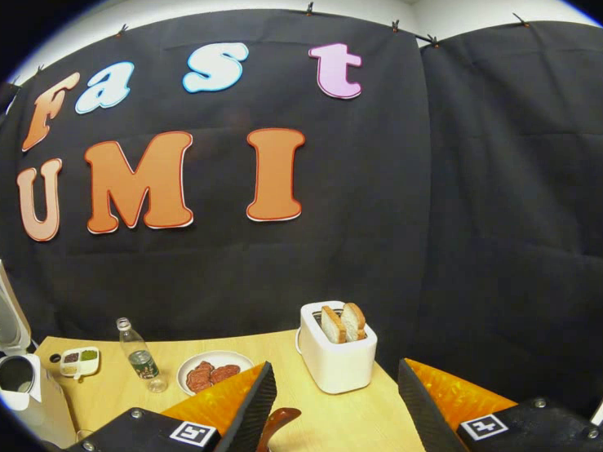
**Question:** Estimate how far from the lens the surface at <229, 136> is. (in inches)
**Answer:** About 27.6 in from the camera.

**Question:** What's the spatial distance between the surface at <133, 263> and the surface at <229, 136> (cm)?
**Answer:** ~52.5 cm

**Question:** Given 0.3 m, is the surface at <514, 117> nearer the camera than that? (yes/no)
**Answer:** no

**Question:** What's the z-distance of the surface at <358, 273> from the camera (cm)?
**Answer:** The surface at <358, 273> sits about 89.2 cm away.

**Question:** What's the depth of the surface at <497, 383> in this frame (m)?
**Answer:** Estimated at 0.481 m.

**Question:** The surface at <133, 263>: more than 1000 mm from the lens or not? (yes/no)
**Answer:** no

